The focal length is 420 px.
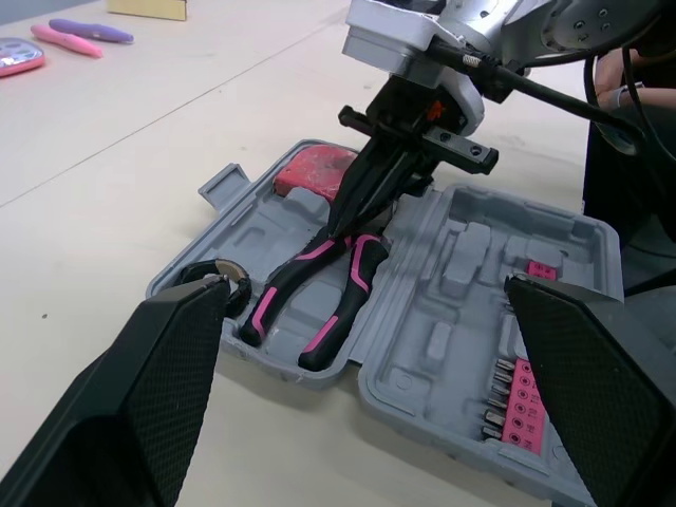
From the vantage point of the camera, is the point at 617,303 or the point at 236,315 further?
the point at 236,315

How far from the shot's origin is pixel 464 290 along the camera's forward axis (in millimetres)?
249

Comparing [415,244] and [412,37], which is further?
[415,244]

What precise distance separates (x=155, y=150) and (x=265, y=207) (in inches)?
5.63

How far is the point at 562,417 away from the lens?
0.079m

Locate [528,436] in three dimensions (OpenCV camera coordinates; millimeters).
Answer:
(84, 80, 178)

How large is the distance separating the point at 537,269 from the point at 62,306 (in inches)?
11.23

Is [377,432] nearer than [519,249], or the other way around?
[377,432]

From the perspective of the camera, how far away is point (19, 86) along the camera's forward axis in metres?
0.454

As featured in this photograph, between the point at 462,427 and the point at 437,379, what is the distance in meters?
0.025

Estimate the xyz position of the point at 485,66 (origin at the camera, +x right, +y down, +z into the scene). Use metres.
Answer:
(0.064, -0.080, 0.176)

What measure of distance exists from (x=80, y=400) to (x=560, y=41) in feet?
0.969

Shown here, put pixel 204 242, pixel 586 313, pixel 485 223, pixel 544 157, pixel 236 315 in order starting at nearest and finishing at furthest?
pixel 586 313 → pixel 236 315 → pixel 204 242 → pixel 485 223 → pixel 544 157

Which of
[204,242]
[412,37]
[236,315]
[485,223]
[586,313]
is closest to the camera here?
[586,313]

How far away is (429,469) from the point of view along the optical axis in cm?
18.2

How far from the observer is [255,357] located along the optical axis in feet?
0.663

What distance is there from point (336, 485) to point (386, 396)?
4.2 centimetres

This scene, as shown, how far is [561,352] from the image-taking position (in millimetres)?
78

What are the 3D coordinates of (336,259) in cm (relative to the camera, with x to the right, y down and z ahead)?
(0.1, 0.4, 26.9)

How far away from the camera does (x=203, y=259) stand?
257 millimetres

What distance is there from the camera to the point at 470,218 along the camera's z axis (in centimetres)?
31.0

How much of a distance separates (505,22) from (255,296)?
0.714 feet

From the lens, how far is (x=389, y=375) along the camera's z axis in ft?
0.680
